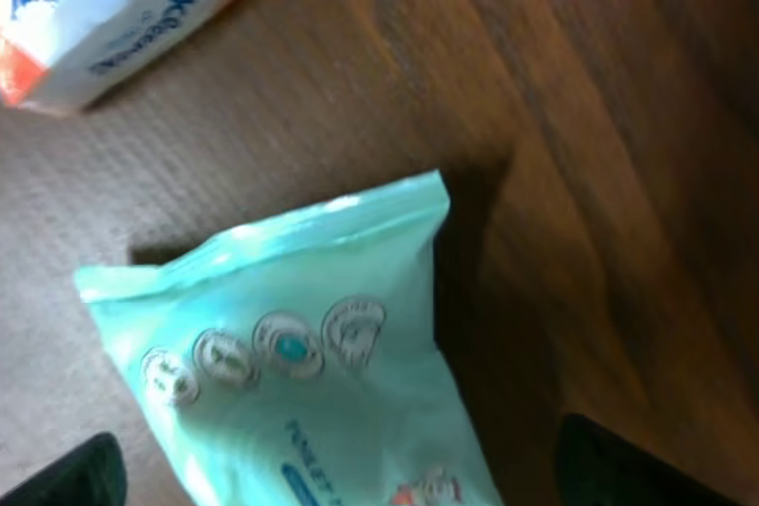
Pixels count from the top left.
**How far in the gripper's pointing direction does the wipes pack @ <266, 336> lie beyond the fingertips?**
0.7 inches

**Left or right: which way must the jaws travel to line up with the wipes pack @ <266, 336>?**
left

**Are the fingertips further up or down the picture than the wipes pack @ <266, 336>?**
down

